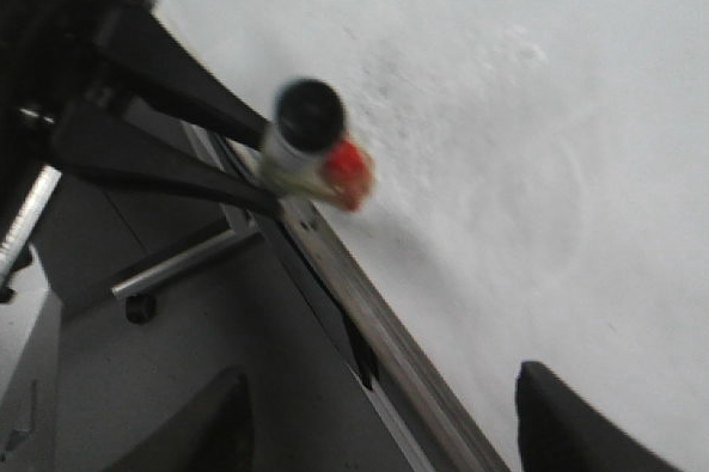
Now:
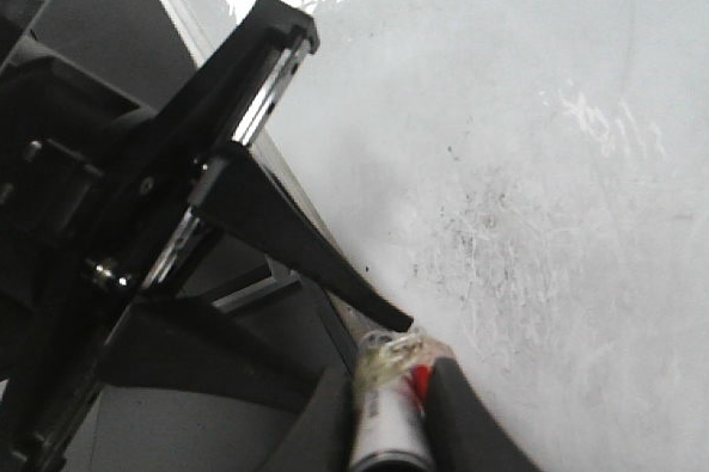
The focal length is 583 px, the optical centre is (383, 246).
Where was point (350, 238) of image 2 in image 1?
hidden
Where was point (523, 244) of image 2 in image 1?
[412, 105]
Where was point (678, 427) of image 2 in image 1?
[534, 231]
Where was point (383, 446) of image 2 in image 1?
moved
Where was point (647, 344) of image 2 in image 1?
[508, 169]
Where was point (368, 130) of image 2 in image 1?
[278, 26]
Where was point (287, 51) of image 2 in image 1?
moved
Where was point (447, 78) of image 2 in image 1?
out of view
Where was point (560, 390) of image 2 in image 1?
[448, 224]
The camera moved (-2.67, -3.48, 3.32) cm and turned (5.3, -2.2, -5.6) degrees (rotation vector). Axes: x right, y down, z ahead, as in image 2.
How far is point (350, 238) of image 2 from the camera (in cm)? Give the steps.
Match in image 1: hidden, so can't triangulate
Depth: about 30.4 cm
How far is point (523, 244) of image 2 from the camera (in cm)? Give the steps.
Match in image 1: (412, 105)
Lens distortion: small
With the camera's turn undone = (412, 105) rotated by (-5.3, 2.2, 5.6) degrees = (445, 165)
Shift in y = 165 - 244 = -79 px
Pixels from centre = 165 - 246 = -81 px
Depth = (focal length * move down - pixels from centre * move ahead) / shift = (583 * (-3.48) - (-81) * 3.32) / (-79) = (-2028.84 - (-268.92)) / (-79) = -1759.92 / (-79) = 22.3 cm
